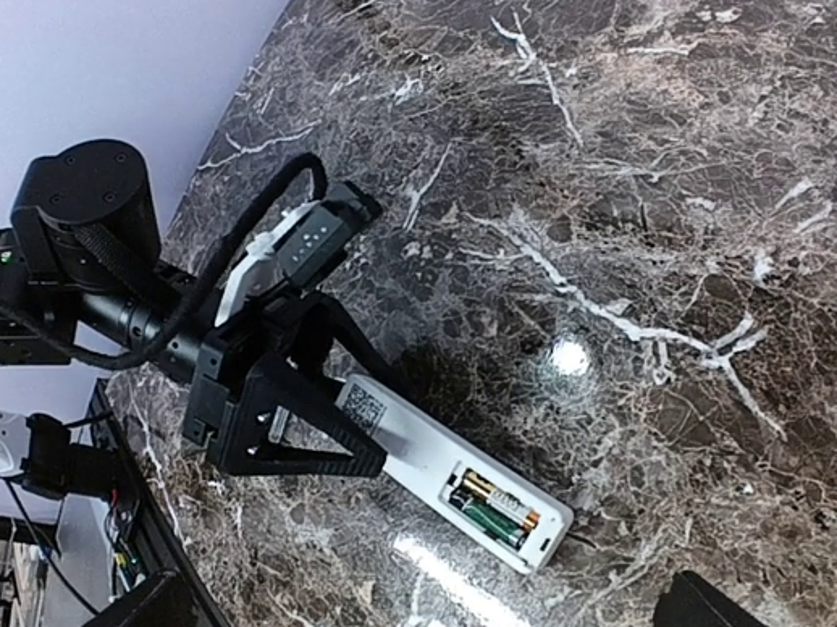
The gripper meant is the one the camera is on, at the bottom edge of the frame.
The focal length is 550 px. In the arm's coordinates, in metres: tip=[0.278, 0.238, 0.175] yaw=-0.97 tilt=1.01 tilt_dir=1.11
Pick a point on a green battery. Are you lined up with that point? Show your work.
Green battery: pixel (490, 521)
Spot straight below the gripper: (662, 559)
Offset right in the picture ≈ -0.078 m
Offset up in the picture ≈ 0.024 m
Picture right, in the arm's axes = (cos(yaw), sin(yaw)) = (cos(-0.97), sin(-0.97)) = (0.565, -0.825)
Picture up, in the arm's axes = (-sin(yaw), cos(yaw)) = (0.825, 0.565)
Move = offset right · picture right + offset up · picture up = -0.078 · (0.565, -0.825) + 0.024 · (0.825, 0.565) = (-0.024, 0.078) m
Target = tip + move = (0.278, 0.238) + (-0.024, 0.078) = (0.254, 0.316) m
Length of the move = √((-0.024)² + 0.078²) = 0.082 m
Lined up (within 0.02 m)? 0.082 ≥ 0.02, so no
